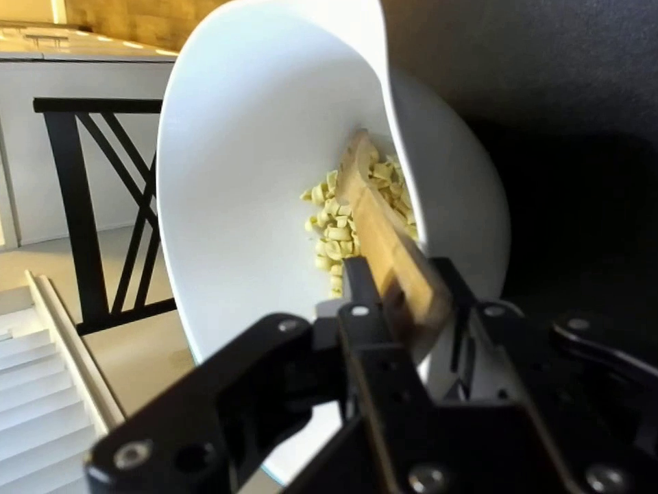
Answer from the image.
Input: What's the z-distance of the spot at (x=216, y=442) from the camera?
Output: The camera is 8.6 cm from the spot at (x=216, y=442).
Input: How far would I have to move to get from the spot at (x=54, y=222) to the spot at (x=279, y=45) in a straight line?
Output: About 164.0 cm.
Input: The spot at (x=54, y=222) — depth?
Output: I'd say 167.6 cm.
